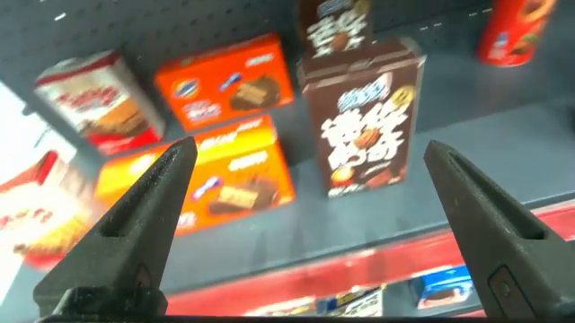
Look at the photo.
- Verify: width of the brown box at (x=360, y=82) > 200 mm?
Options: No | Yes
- No
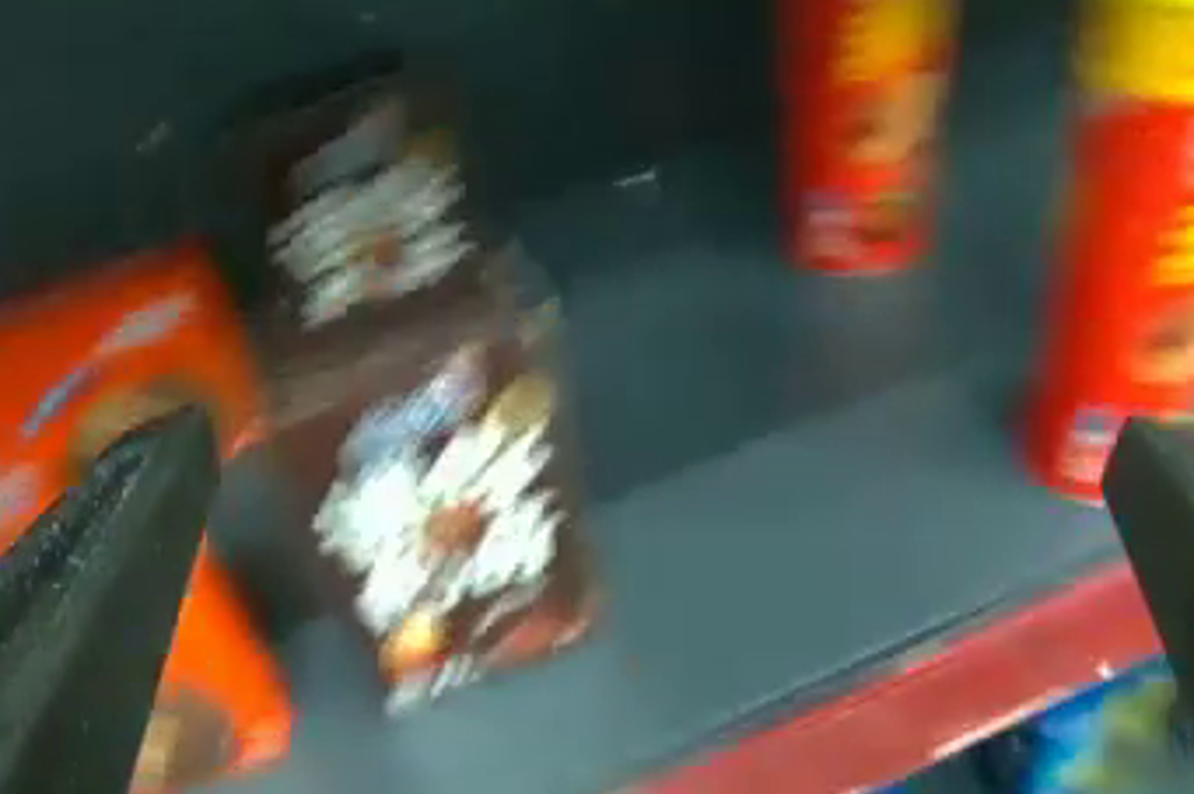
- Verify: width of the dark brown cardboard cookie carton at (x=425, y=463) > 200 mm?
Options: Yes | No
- No
